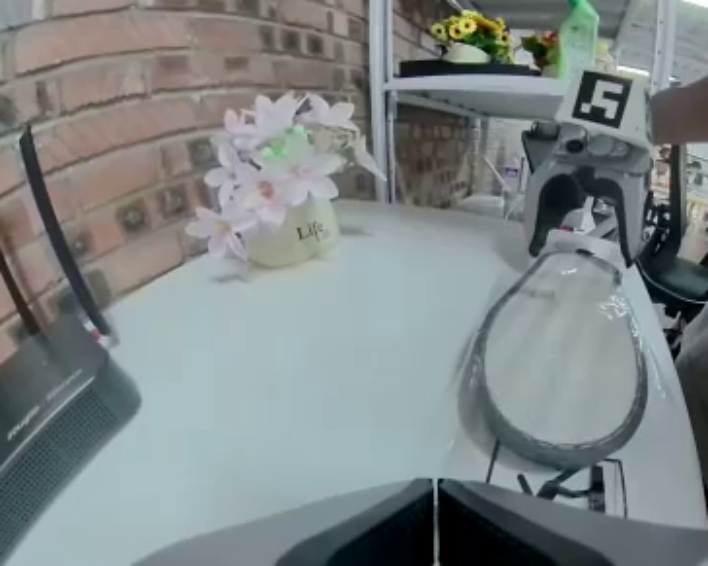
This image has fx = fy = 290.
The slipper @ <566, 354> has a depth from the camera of 18.0 centimeters.
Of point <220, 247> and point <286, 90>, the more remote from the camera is point <286, 90>.
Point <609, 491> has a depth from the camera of 8.9 centimeters.
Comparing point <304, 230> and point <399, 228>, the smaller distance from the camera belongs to point <304, 230>.
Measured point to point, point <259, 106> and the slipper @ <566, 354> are 41.6 centimeters apart.
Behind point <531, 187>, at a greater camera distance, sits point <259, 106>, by 5.1 centimeters.
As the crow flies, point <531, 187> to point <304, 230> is 27.5 centimeters.
